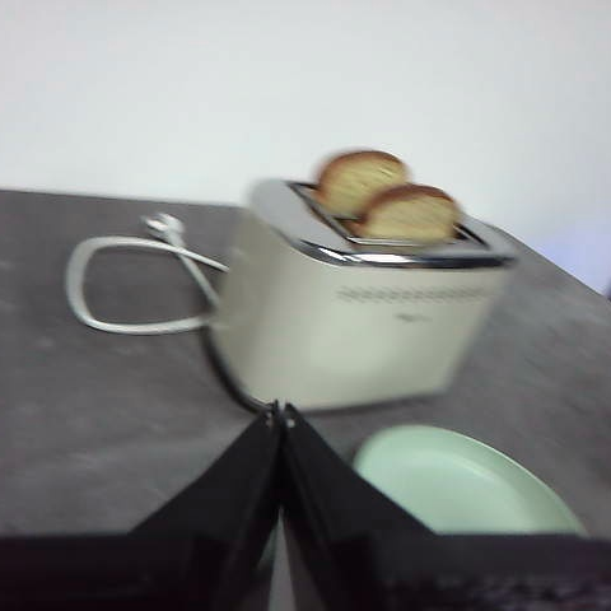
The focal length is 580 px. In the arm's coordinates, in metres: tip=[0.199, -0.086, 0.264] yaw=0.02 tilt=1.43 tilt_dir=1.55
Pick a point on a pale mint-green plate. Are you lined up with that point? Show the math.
Pale mint-green plate: pixel (457, 484)
Going straight down, the gripper lands: below the image
Gap right in the image: about 0.227 m
Gap up in the image: about 0.267 m
Image right, in the arm's axes = (cos(yaw), sin(yaw)) = (cos(0.02), sin(0.02)) = (1.000, 0.020)
Image up, in the arm's axes = (-sin(yaw), cos(yaw)) = (-0.020, 1.000)
Move = gap right * image right + gap up * image up = 0.227 * (1.000, 0.020) + 0.267 * (-0.020, 1.000) = (0.222, 0.272) m
Target = tip + move = (0.199, -0.086) + (0.222, 0.272) = (0.421, 0.186) m
Distance to move = sqrt(0.222^2 + 0.272^2) = 0.351 m
Lined up (within 0.02 m)? 0.351 >= 0.02, so no
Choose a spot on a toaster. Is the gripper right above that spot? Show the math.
Toaster: pixel (330, 318)
Going straight down, the gripper lands: below the image
Gap right in the image: about 0.076 m
Gap up in the image: about 0.294 m
Image right, in the arm's axes = (cos(yaw), sin(yaw)) = (cos(0.02), sin(0.02)) = (1.000, 0.020)
Image up, in the arm's axes = (-sin(yaw), cos(yaw)) = (-0.020, 1.000)
Move = gap right * image right + gap up * image up = 0.076 * (1.000, 0.020) + 0.294 * (-0.020, 1.000) = (0.070, 0.296) m
Target = tip + move = (0.199, -0.086) + (0.070, 0.296) = (0.269, 0.210) m
Distance to move = sqrt(0.070^2 + 0.296^2) = 0.304 m
Lined up (within 0.02 m)? 0.304 >= 0.02, so no
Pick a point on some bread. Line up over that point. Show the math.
Bread: pixel (353, 177)
Going straight down, the gripper lands: below the image
Gap right in the image: about 0.081 m
Gap up in the image: about 0.409 m
Image right, in the arm's axes = (cos(yaw), sin(yaw)) = (cos(0.02), sin(0.02)) = (1.000, 0.020)
Image up, in the arm's axes = (-sin(yaw), cos(yaw)) = (-0.020, 1.000)
Move = gap right * image right + gap up * image up = 0.081 * (1.000, 0.020) + 0.409 * (-0.020, 1.000) = (0.073, 0.411) m
Target = tip + move = (0.199, -0.086) + (0.073, 0.411) = (0.272, 0.325) m
Distance to move = sqrt(0.073^2 + 0.411^2) = 0.417 m
Lined up before the move (within 0.02 m)? 0.417 >= 0.02, so no
